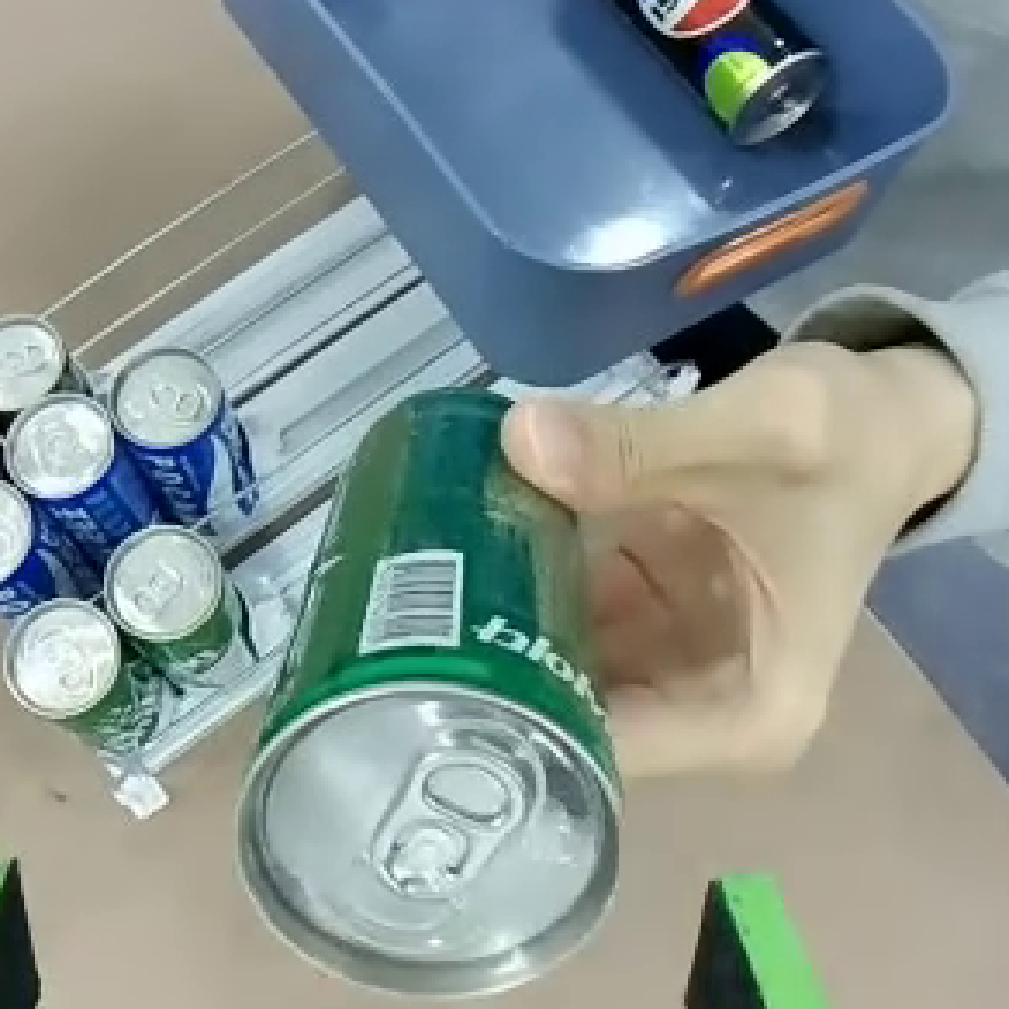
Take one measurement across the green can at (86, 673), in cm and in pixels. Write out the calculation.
Real span ~ 4.7 cm
Endpoints: (60, 724), (112, 626)
Span in pixels = sqrt((112 - 60)**2 + (724 - 626)**2) = 111 px
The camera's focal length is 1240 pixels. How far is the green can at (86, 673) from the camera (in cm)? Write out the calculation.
Depth = focal length * real span / span in pixels = 1240 * 4.7 / 111 = 52.5 cm
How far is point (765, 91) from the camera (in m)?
0.432
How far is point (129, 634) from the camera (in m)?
0.527
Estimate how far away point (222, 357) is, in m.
0.704
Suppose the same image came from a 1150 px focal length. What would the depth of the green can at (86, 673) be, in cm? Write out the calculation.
Depth = focal length * real span / span in pixels = 1150 * 4.7 / 111 = 48.7 cm
